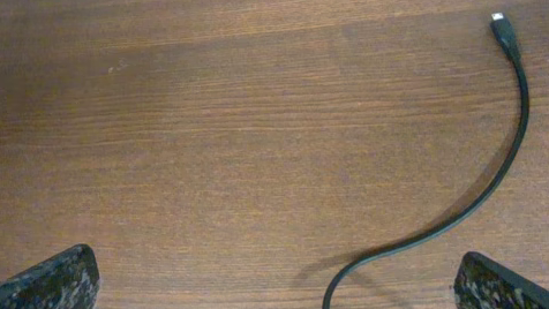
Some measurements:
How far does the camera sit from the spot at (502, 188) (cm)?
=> It's about 30.0 centimetres away.
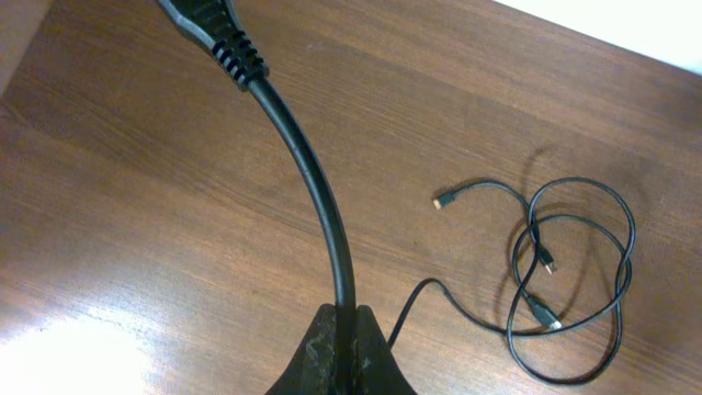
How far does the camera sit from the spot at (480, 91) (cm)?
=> It's about 50.3 centimetres away.
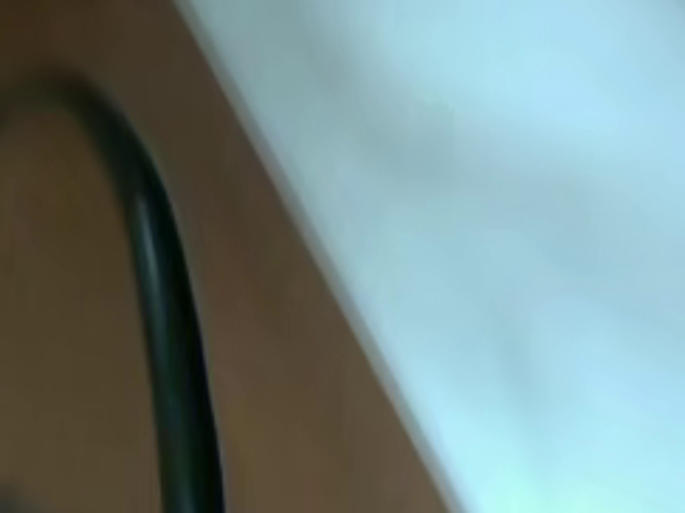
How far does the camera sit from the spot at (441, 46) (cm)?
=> It's about 62.5 centimetres away.
